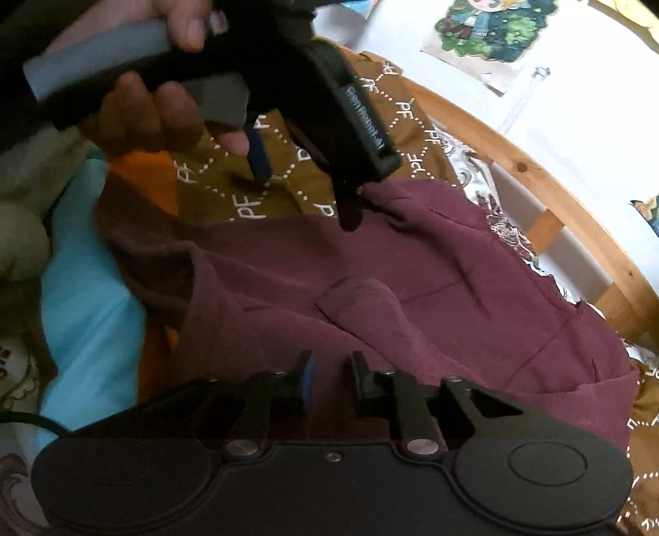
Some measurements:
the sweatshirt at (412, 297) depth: 0.285 m
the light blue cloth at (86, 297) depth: 0.112 m
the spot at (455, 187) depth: 0.464 m
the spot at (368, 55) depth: 0.607 m
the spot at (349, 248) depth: 0.295 m
